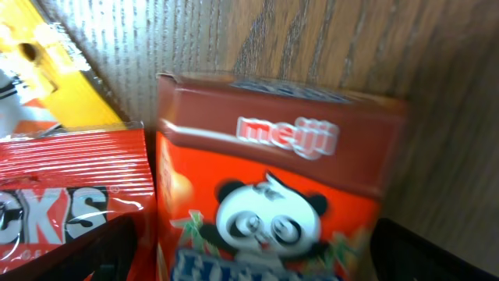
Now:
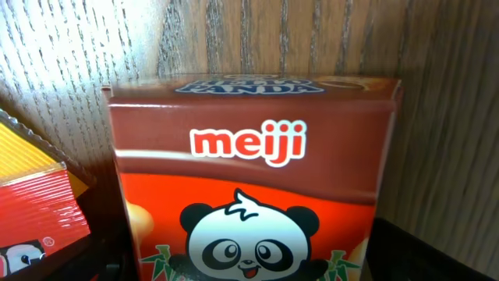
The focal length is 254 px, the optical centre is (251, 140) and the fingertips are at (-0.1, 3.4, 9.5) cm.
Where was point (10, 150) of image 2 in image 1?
[89, 105]
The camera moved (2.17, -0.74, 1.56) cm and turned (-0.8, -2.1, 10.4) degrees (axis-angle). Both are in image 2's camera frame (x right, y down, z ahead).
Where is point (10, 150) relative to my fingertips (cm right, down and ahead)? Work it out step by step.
Match in image 1: (89, 105)
Lens distortion: small
Without the rotation = (89, 105) rotated by (0.8, 2.1, -10.4) degrees = (98, 131)
Shift in x = 98 − 10 = 88 px
Pixels from centre = 98 − 251 = -153 px
Depth = (focal length × move right − pixels from centre × move ahead) / shift = (254 × 2.17 − (-153) × 1.56) / 88 = (551.18 − (-238.68)) / 88 = 789.86 / 88 = 9.0 cm
Right of the camera = (x − centre x) × depth / focal length = (10 − 251) × 9.0 / 254 = -8.5 cm
Down from the camera = (y − centre y) × depth / focal length = (150 − 140) × 9.0 / 254 = 0.4 cm
From the fingertips = (right, down, depth) − fingertips = (-8.5, 0.4, 9.0) − (-0.1, 3.4, 9.5) = (-8.4, -3.0, -0.5) cm
Between the fingers? no
